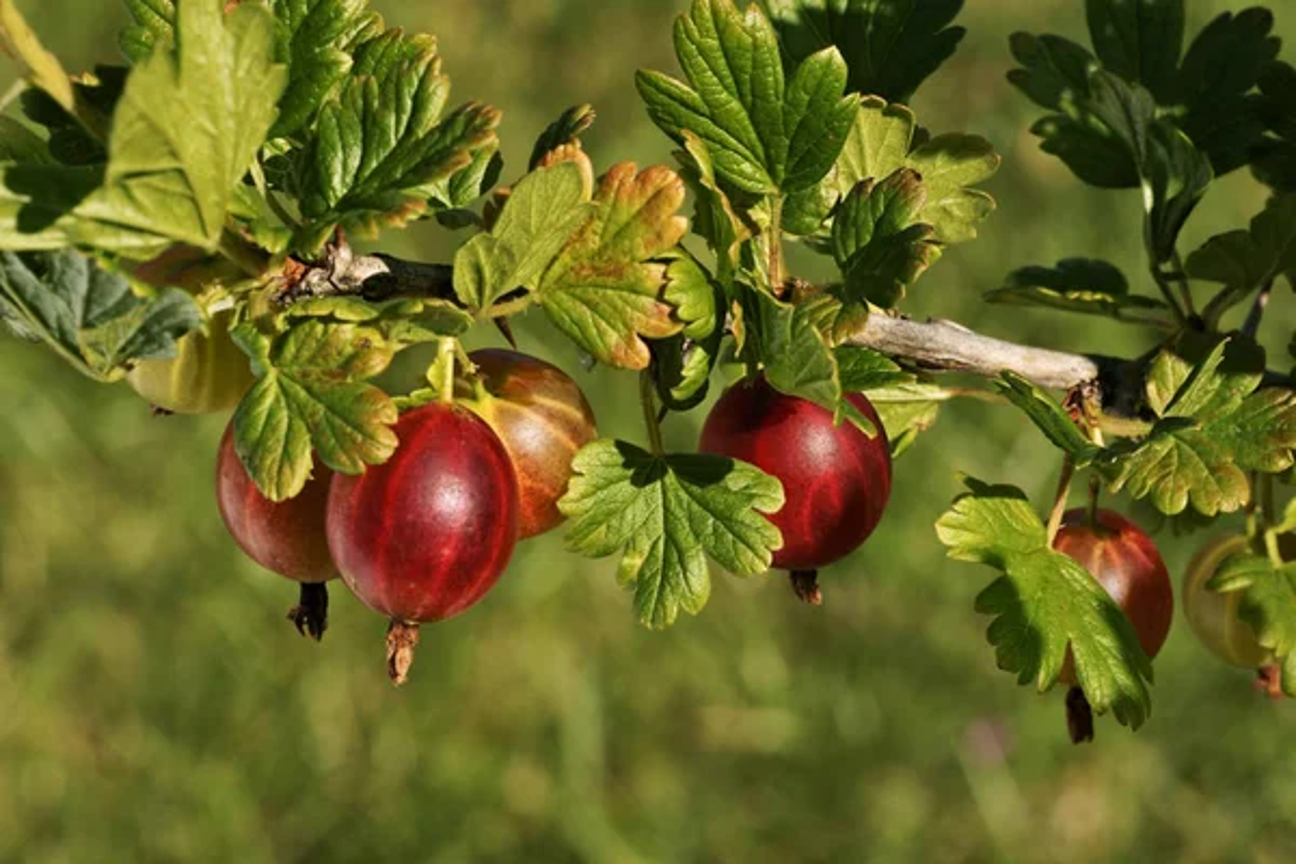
Comparing the real dimensions of the green stem @ (774, 245) and the green leaf @ (1046, 603), the bigger is the green leaf.
A gripper closing on the ripe gooseberry @ (426, 523) needs an opening of about 1.8 cm.
The physical length of the ripe gooseberry @ (426, 523) comes to roughly 2.6 cm.
The distance of the green stem @ (774, 245) from the ripe gooseberry @ (426, 523) is about 4.9 cm.
